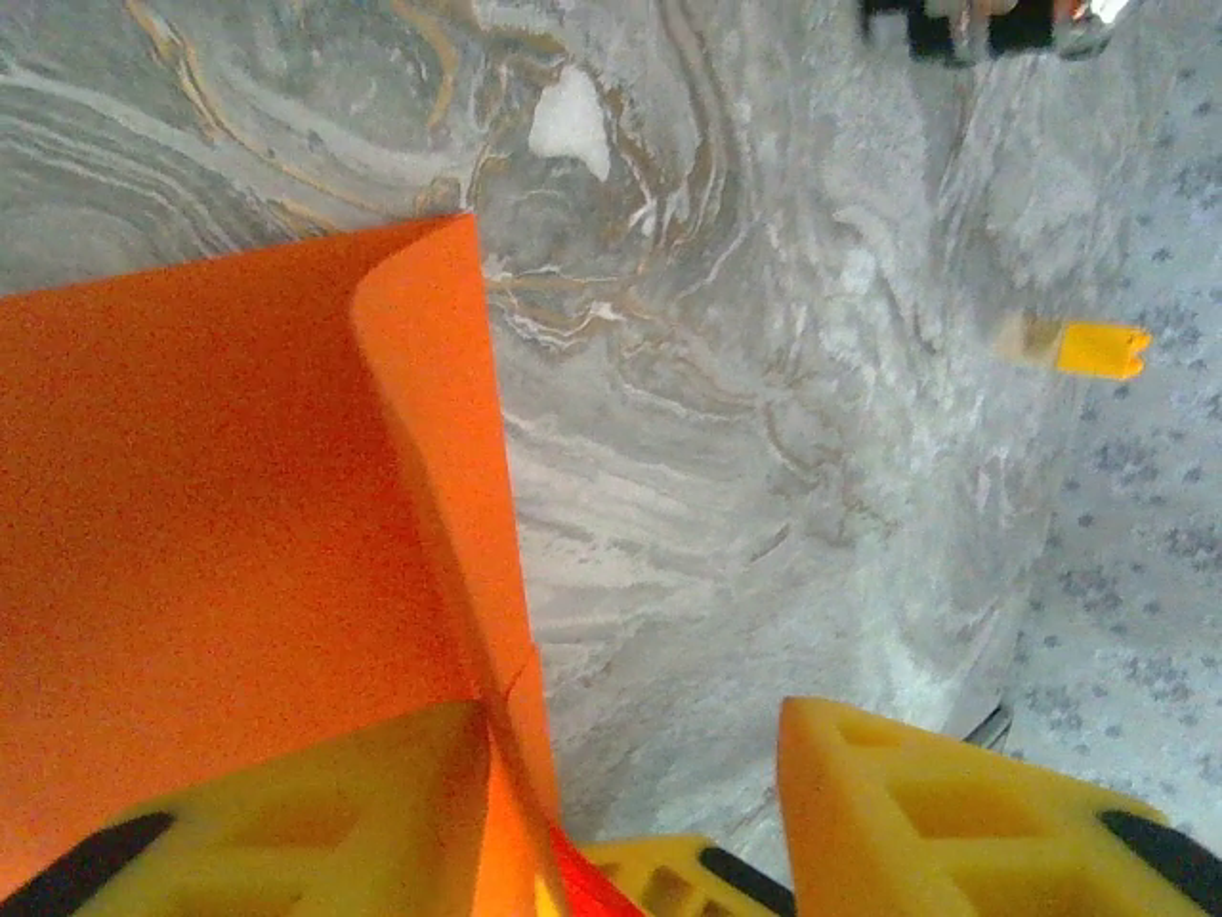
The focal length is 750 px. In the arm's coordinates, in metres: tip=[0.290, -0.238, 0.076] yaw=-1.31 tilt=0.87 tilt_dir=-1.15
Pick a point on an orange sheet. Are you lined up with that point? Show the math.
Orange sheet: at (260, 543)
Going straight down, the gripper lands at: (383, 597)
Error right in the picture ≈ -0.018 m
Error up in the picture ≈ 0.015 m
Picture right, in the arm's axes = (cos(yaw), sin(yaw)) = (cos(-1.31), sin(-1.31)) = (0.258, -0.966)
Picture up, in the arm's axes = (-sin(yaw), cos(yaw)) = (0.966, 0.258)
Move = error right * picture right + error up * picture up = -0.018 * (0.258, -0.966) + 0.015 * (0.966, 0.258) = (0.010, 0.021) m
New position = tip + move = (0.290, -0.238) + (0.010, 0.021) = (0.300, -0.217) m
Length of the move = sqrt(0.010^2 + 0.021^2) = 0.023 m
Lined up (within 0.02 m)? 0.023 >= 0.02, so no
